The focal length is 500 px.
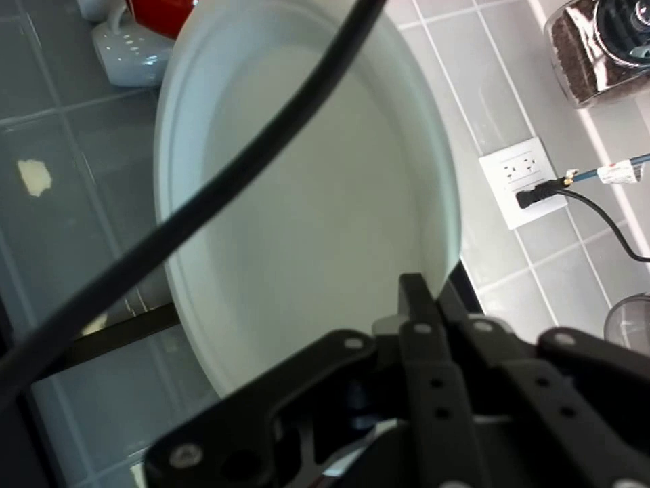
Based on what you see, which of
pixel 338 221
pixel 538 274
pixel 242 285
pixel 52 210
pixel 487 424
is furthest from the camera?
pixel 538 274

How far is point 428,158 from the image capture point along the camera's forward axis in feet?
0.522

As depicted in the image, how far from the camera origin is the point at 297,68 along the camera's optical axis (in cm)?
20.0

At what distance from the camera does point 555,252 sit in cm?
74.9

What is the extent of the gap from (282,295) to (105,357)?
40.7cm

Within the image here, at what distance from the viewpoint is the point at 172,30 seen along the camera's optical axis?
38.9 centimetres

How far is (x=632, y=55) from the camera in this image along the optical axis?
609 mm

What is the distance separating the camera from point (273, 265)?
0.770 feet

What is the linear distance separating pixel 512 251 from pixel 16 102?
26.60 inches

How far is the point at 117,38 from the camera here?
539 mm

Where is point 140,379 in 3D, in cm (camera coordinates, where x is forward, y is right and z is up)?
(56.2, -20.6, -15.2)

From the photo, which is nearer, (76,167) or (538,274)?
(76,167)

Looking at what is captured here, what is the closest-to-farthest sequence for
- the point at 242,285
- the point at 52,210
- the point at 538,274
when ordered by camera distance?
1. the point at 242,285
2. the point at 52,210
3. the point at 538,274

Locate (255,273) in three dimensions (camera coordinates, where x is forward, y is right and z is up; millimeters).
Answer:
(243, -34, -14)

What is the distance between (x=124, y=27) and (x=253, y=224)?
0.414 m

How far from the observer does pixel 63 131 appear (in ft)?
1.940

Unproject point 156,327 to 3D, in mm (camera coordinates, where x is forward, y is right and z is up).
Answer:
(566, -190, -95)

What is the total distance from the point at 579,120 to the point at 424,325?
0.797m

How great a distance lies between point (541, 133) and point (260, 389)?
0.784 m

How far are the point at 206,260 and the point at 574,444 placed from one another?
207mm

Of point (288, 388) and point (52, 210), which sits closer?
point (288, 388)

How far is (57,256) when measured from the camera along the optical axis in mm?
567

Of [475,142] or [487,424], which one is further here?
[475,142]
